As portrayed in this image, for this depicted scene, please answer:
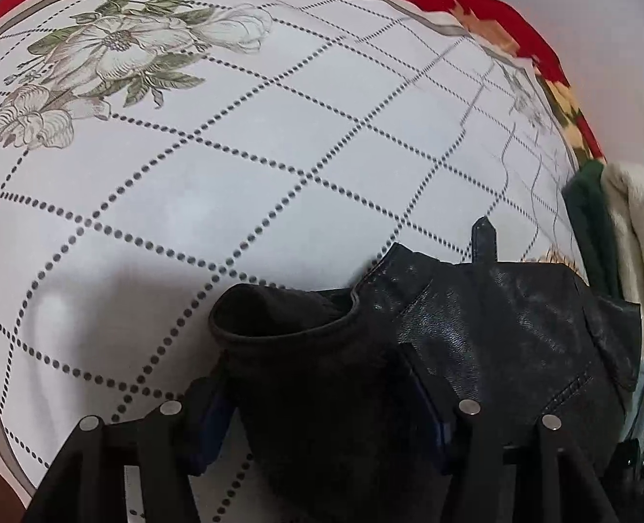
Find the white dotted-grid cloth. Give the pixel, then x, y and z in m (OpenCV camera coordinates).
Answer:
[220,174], at (-0.045, -0.038, 0.122)

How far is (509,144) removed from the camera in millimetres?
244

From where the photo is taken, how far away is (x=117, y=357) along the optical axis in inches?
3.54

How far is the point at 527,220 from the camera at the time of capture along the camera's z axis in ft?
0.724

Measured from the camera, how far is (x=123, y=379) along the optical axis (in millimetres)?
89

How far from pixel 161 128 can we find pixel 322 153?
0.081 m

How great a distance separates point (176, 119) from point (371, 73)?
0.136 metres

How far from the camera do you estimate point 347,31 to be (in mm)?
185

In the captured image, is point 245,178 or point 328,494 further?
point 245,178

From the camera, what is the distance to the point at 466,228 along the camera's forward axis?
0.179m

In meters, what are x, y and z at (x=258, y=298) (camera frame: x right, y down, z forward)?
(-0.024, 0.014, 0.110)

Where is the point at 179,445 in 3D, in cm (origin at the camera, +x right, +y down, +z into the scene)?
(-3.7, 4.8, 6.1)

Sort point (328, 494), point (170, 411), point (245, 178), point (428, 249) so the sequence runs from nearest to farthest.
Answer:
point (170, 411)
point (328, 494)
point (245, 178)
point (428, 249)

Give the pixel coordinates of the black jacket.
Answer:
[487, 339]

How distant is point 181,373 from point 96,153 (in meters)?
0.105

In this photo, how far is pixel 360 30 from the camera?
0.633 ft

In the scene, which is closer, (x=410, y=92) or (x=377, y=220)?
(x=377, y=220)

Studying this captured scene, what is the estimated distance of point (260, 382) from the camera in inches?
3.59

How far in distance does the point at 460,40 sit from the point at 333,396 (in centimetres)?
42.1
